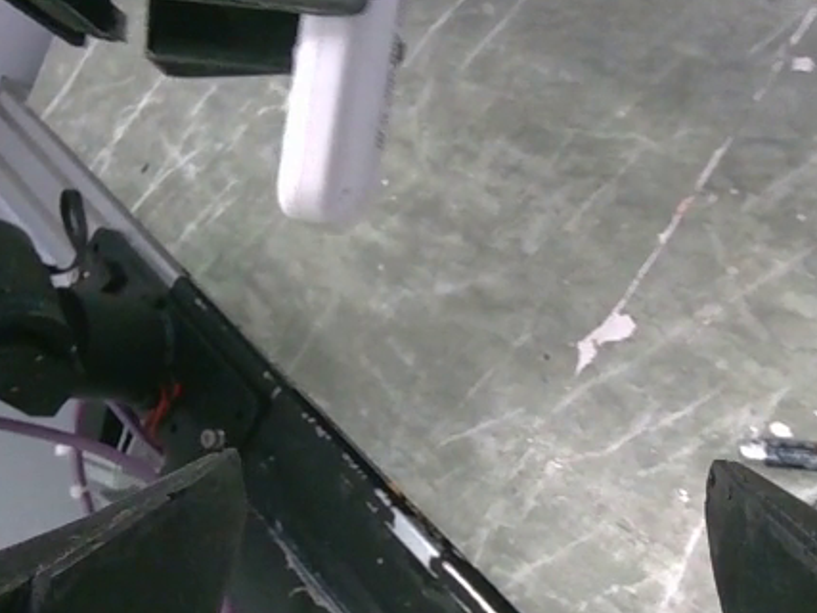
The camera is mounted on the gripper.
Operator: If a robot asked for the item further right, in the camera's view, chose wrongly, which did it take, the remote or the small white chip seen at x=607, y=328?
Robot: the remote
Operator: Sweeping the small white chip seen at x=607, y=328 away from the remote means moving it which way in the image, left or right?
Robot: right
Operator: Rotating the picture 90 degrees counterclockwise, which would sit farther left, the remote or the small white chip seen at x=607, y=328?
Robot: the remote
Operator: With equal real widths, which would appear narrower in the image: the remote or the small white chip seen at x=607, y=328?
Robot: the small white chip
